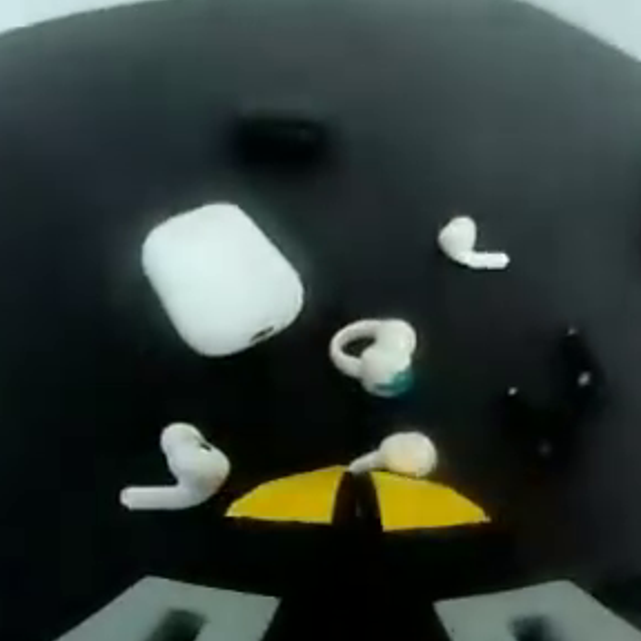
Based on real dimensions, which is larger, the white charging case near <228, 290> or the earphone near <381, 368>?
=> The white charging case
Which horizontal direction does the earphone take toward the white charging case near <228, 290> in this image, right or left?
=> Left
